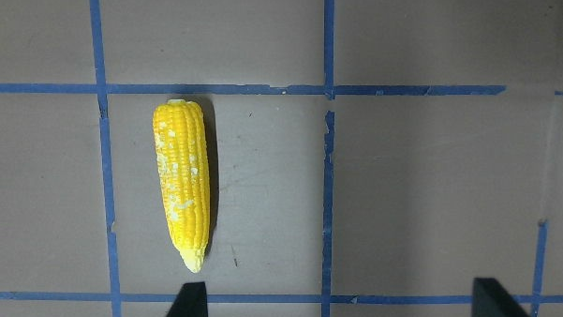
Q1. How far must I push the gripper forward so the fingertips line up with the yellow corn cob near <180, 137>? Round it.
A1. 28 cm

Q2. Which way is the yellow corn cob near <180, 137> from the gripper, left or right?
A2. left

